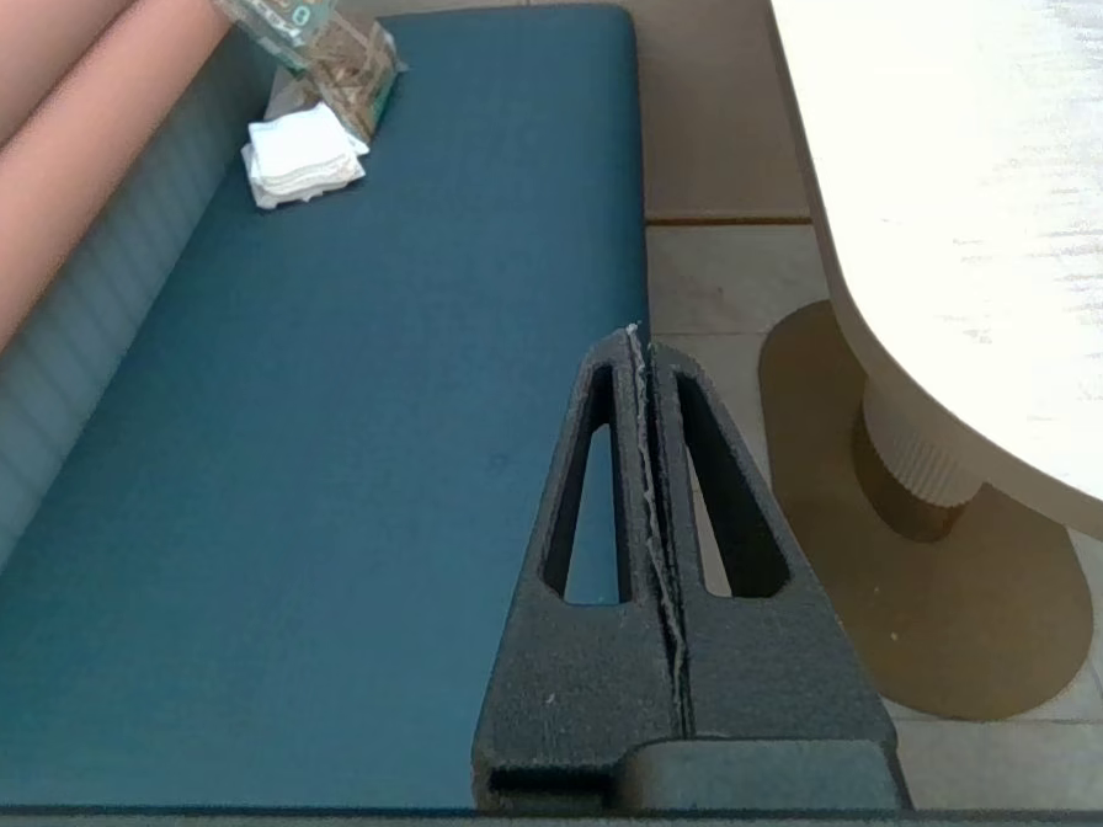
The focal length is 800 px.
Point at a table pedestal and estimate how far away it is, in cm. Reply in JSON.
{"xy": [949, 572], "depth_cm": 109.1}
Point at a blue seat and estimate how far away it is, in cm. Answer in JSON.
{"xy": [228, 650], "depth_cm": 61.3}
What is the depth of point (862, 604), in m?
1.065
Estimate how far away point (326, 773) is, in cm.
54.6
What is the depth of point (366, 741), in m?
0.559
